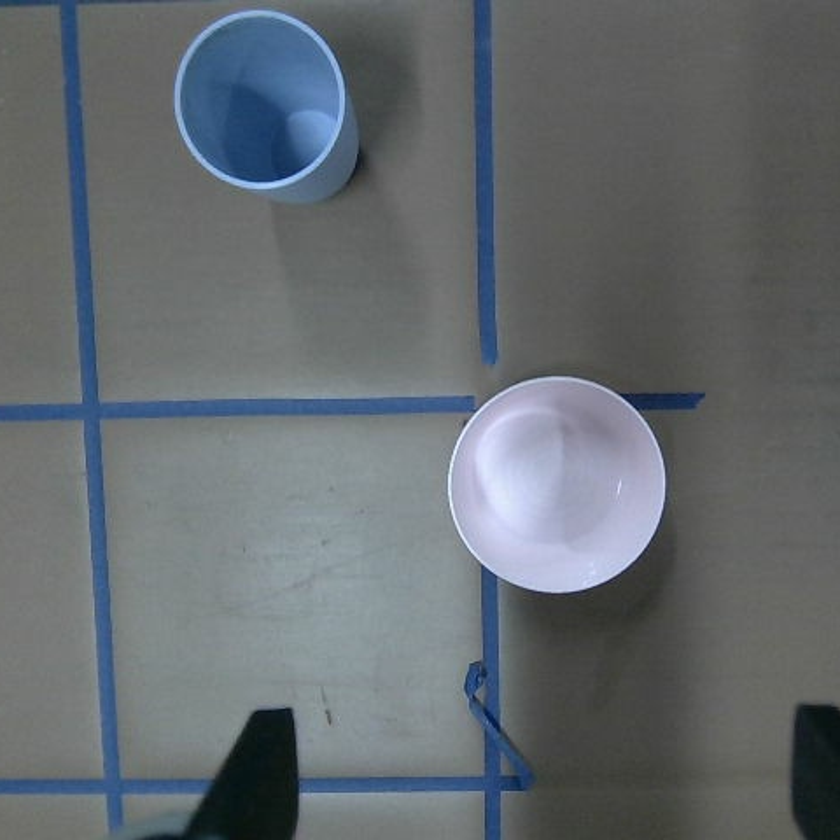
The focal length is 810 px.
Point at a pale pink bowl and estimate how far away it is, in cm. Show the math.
Position in the image: (555, 485)
Endpoints: (448, 485), (665, 485)
Size in pixels = 665 - 448 = 217 px
True size ~ 12.0 cm
Depth = focal length * true size / size in pixels = 810 * 12.0 / 217 = 44.8 cm
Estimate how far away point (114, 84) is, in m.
0.467
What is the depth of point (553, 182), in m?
0.469
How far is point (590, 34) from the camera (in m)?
0.460
